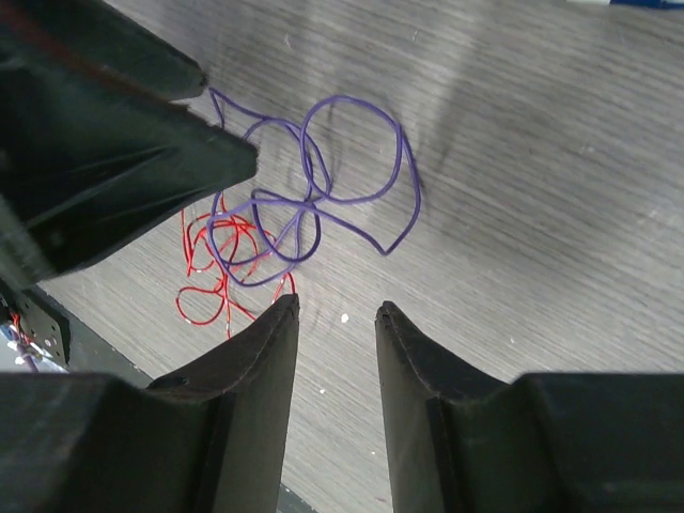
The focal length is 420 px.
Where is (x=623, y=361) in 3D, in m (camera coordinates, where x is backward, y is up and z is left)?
(-0.156, -0.040, -0.105)

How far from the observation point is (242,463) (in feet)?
0.219

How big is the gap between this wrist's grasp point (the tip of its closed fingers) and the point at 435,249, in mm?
52

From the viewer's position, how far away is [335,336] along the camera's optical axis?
22.6cm

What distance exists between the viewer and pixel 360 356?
223 mm

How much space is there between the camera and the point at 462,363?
0.284 feet

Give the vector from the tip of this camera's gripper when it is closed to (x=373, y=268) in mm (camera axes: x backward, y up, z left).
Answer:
(-45, 12, -17)

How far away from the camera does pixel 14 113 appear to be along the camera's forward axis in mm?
100

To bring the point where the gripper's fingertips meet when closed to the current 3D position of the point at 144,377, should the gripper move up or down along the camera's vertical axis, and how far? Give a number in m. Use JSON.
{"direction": "down", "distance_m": 0.089}

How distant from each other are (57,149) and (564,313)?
17.6 cm

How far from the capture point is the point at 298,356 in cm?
24.9

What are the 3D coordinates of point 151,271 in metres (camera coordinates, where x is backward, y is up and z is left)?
(-0.289, -0.011, 0.133)

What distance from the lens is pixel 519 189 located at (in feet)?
0.486

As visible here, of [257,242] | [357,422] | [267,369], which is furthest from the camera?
[357,422]

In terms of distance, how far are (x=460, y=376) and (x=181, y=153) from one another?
108mm

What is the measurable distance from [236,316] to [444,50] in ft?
0.628

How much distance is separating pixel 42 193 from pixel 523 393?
12.6cm

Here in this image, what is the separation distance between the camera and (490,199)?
0.508 feet

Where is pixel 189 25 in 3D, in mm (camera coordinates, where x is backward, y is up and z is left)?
(-186, 104, 69)

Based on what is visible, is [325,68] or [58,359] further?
[58,359]

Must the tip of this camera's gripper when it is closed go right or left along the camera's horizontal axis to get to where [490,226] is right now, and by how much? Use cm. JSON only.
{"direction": "right", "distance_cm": 5.8}

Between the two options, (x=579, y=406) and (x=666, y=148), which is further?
(x=666, y=148)

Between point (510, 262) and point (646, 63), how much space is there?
75mm

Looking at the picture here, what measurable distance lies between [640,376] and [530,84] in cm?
12.2

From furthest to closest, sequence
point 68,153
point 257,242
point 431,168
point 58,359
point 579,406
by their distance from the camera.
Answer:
1. point 58,359
2. point 257,242
3. point 431,168
4. point 68,153
5. point 579,406

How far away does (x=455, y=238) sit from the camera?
6.62 inches

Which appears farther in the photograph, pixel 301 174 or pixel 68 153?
pixel 301 174
